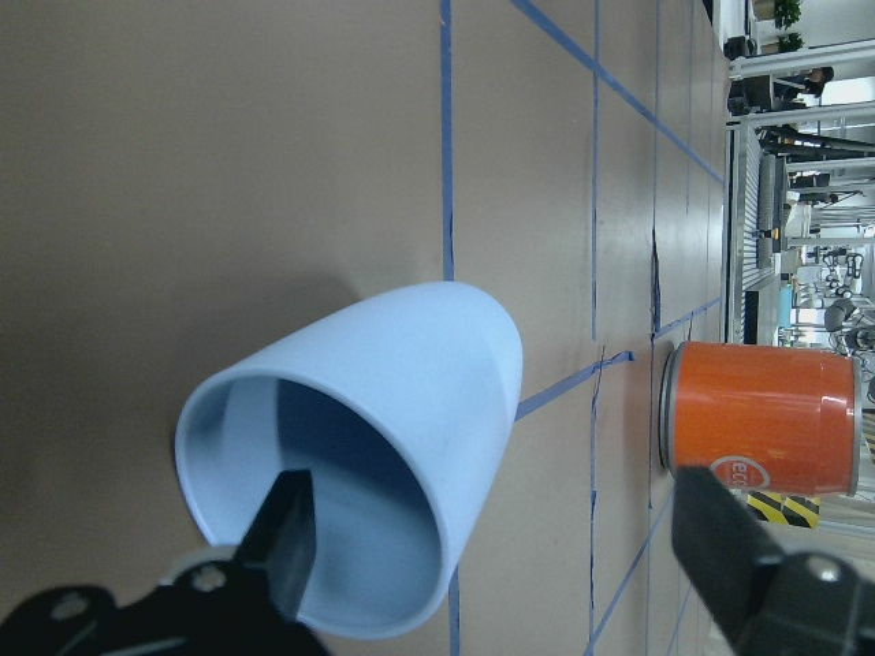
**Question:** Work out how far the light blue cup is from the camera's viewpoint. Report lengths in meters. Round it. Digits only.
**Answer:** 0.15

